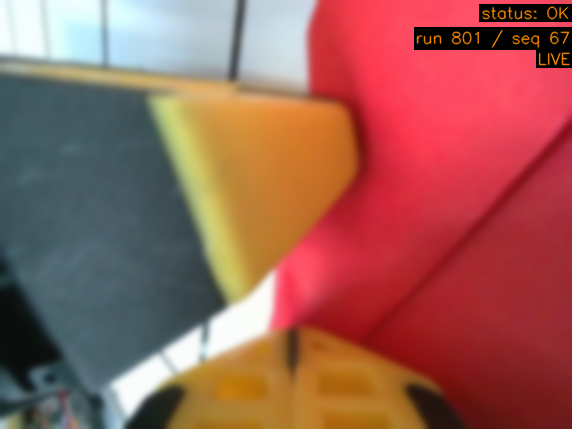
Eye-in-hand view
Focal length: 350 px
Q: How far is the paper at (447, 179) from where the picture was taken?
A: 0.064m
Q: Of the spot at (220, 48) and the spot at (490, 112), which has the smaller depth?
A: the spot at (490, 112)
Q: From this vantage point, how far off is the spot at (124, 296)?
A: 0.055m
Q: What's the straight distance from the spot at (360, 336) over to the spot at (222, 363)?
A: 0.033m
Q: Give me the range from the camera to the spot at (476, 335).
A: 0.065m
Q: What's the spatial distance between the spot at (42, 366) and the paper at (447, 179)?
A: 0.086m
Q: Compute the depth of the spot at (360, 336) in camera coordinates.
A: 0.084m
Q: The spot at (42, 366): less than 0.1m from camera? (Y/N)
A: Y
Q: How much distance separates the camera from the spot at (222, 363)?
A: 0.072m
